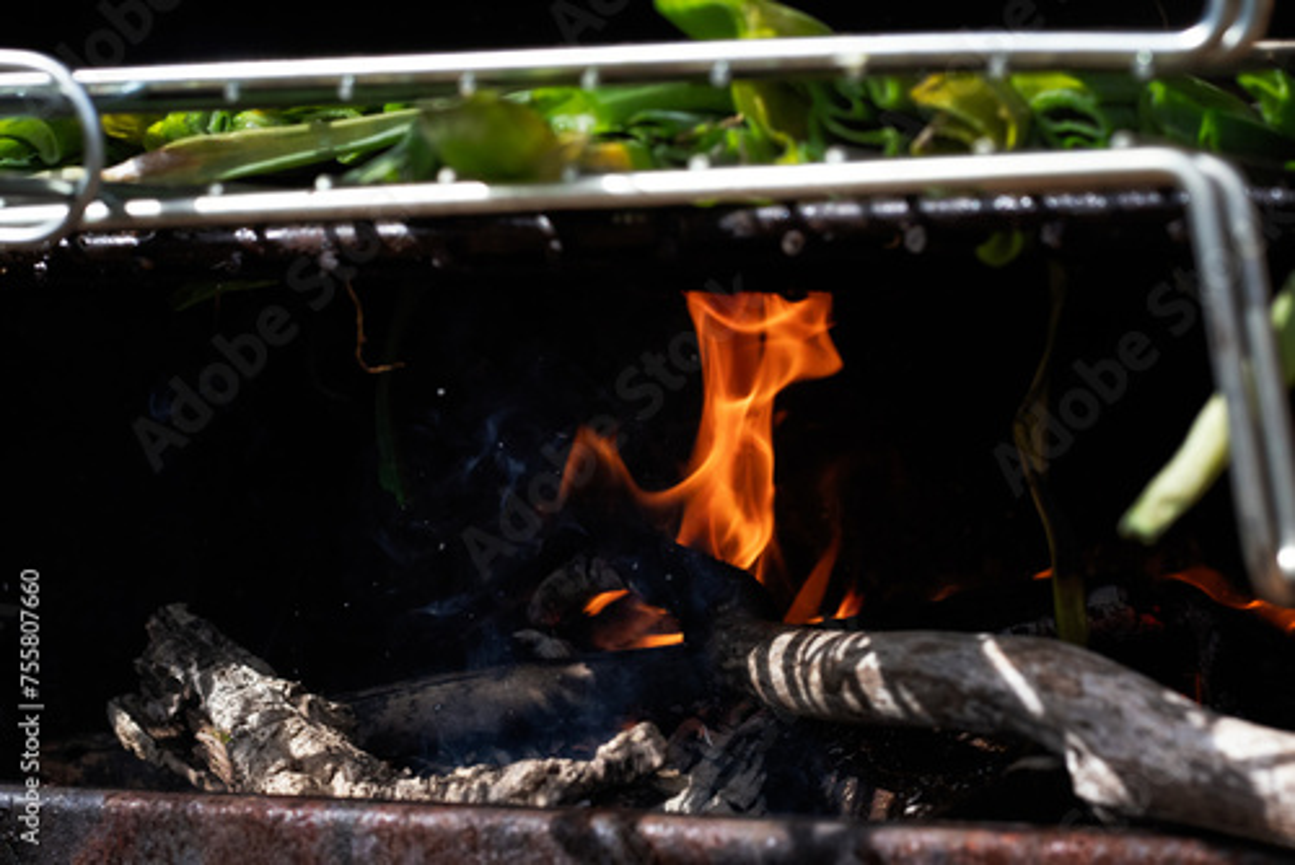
To grasp the fire at (739, 436), the gripper must open about 0.084 m.
From the viewpoint of this photo, the fire at (739, 436) is 0.724 m away.
